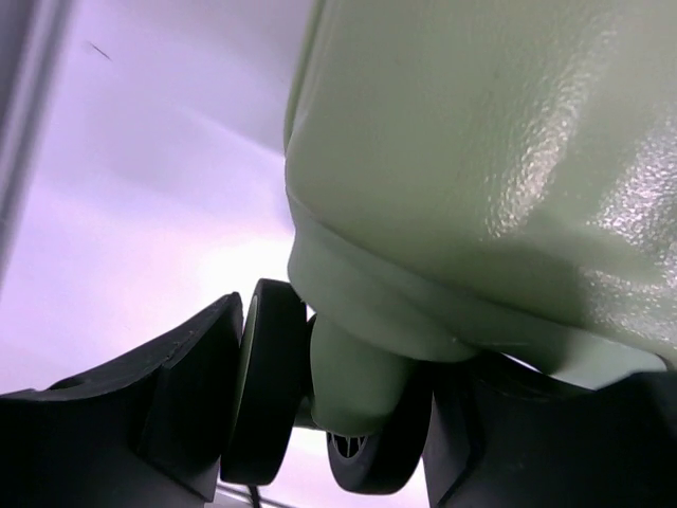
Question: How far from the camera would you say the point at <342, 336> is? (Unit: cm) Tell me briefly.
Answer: 9.3 cm or so.

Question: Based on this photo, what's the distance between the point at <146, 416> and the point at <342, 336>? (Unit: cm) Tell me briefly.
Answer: Roughly 4.1 cm in a straight line.

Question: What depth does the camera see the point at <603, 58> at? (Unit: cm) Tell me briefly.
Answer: Somewhere near 6.3 cm.

